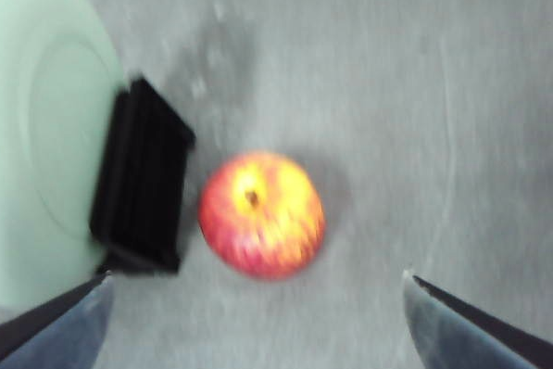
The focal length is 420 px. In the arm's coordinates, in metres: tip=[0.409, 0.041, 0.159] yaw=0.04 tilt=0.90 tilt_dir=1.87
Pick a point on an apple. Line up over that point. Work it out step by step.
Apple: pixel (263, 215)
Going straight down, the gripper lands at: (333, 351)
Offset right in the image ≈ -0.023 m
Offset up in the image ≈ 0.062 m
Image right, in the arm's axes = (cos(yaw), sin(yaw)) = (cos(0.04), sin(0.04)) = (0.999, 0.040)
Image up, in the arm's axes = (-sin(yaw), cos(yaw)) = (-0.040, 0.999)
Move = offset right × image right + offset up × image up = -0.023 × (0.999, 0.040) + 0.062 × (-0.040, 0.999) = (-0.025, 0.061) m
Target = tip + move = (0.409, 0.041) + (-0.025, 0.061) = (0.384, 0.102) m
Distance to move = √((-0.025)² + 0.061²) = 0.066 m
Already lined up (within 0.02 m)? 0.066 ≥ 0.02, so no
